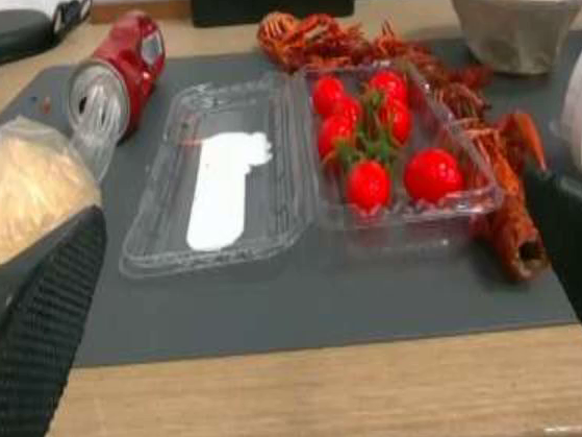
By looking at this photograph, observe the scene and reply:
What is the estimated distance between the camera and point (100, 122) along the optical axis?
371 millimetres

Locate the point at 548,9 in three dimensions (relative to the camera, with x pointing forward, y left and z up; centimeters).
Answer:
(42.7, -21.2, 12.9)

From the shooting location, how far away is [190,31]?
0.677 m

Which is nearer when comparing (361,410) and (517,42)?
(361,410)

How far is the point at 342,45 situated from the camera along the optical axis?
19.96 inches

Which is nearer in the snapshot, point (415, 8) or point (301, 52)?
point (301, 52)

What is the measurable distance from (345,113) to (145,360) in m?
0.203

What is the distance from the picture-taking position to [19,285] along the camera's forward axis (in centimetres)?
8.2

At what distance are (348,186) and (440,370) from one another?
10.2 centimetres

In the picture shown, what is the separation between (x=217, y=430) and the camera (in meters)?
0.206

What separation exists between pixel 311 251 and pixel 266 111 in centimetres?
15.7

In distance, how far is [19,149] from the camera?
0.852 ft

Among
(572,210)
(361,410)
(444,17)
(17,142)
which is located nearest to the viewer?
(572,210)

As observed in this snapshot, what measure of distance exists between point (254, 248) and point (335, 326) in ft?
0.179

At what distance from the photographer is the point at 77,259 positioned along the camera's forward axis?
3.95 inches

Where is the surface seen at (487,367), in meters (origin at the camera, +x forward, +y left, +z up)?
(0.227, -0.083, -0.047)

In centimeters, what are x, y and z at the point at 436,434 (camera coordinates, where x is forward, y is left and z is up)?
(20.2, -5.4, -6.1)

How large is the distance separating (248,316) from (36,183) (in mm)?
119

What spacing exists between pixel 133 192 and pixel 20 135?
9.4cm

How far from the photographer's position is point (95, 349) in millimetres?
240

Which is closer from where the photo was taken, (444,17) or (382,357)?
(382,357)

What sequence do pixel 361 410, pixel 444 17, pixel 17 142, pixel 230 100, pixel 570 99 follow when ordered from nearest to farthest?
1. pixel 361 410
2. pixel 17 142
3. pixel 570 99
4. pixel 230 100
5. pixel 444 17

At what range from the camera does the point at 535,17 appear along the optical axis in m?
0.439
